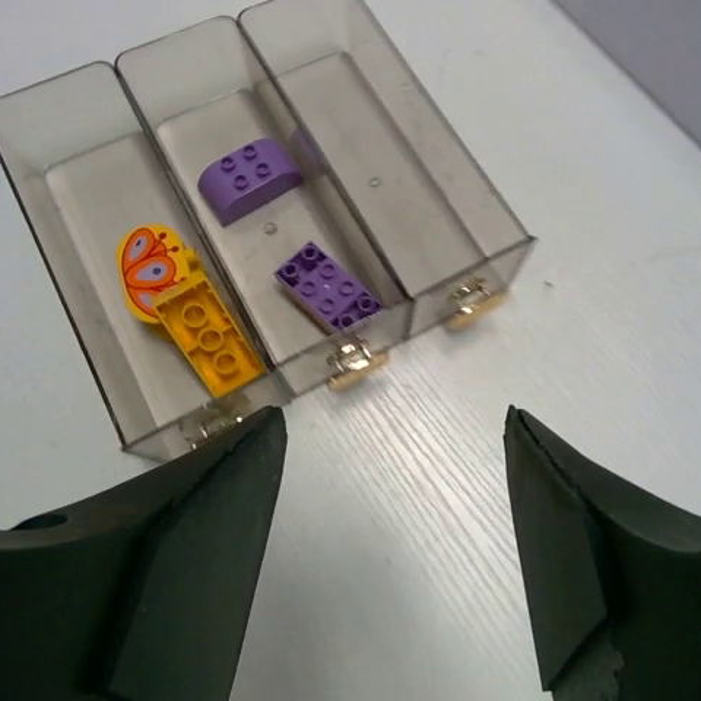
**What does the purple lego at (x=257, y=174) measure across?
a) 0.6 centimetres
b) 3.8 centimetres
c) 2.1 centimetres
d) 1.1 centimetres**
b)

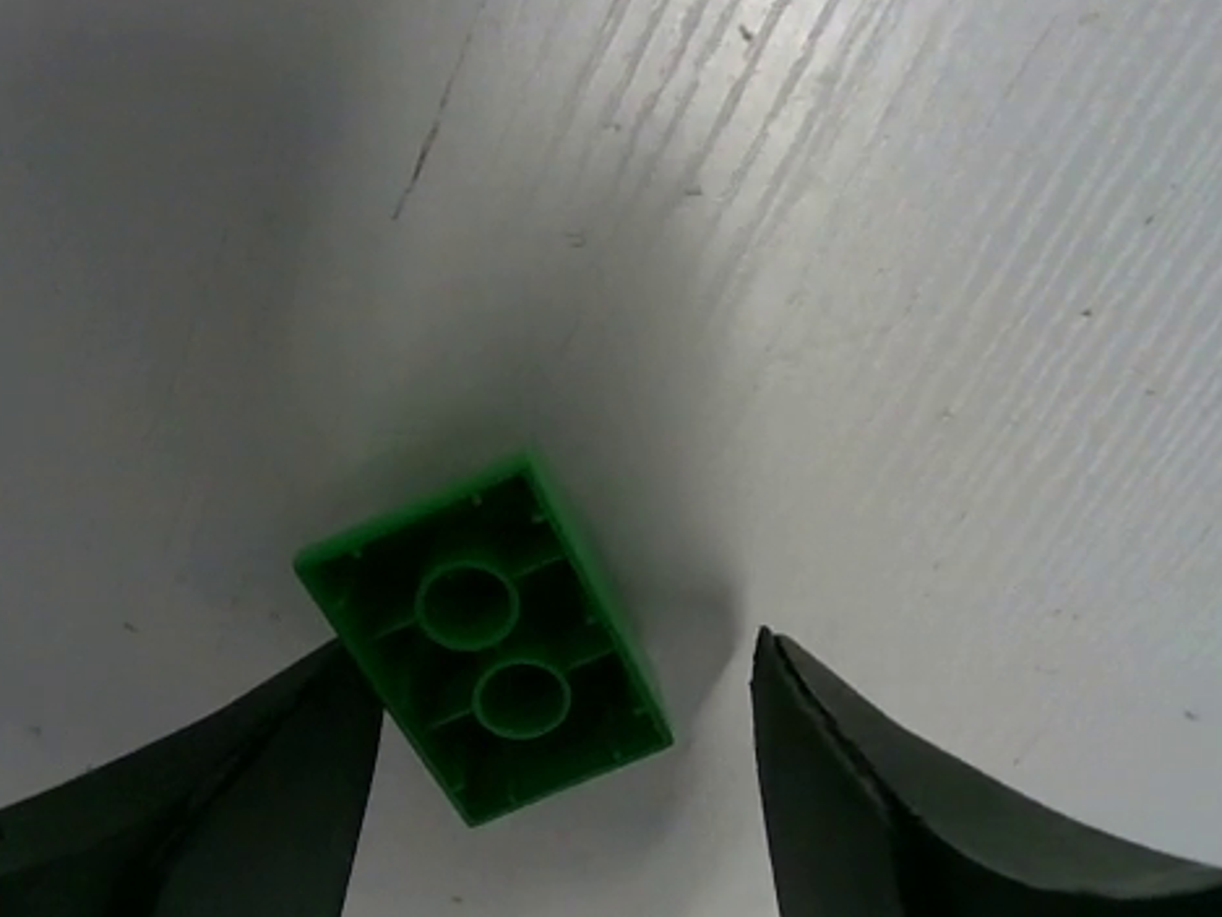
**What does the green lego at (x=470, y=603) measure across?
a) 6.2 centimetres
b) 3.2 centimetres**
b)

